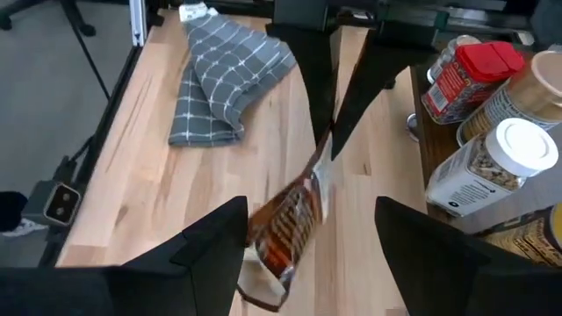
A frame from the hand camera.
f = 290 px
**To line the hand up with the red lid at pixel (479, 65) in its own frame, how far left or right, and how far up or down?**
7.1 in to the right / 1.8 in up

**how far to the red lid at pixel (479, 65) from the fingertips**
10.8 in

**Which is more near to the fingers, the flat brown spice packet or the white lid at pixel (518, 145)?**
the flat brown spice packet

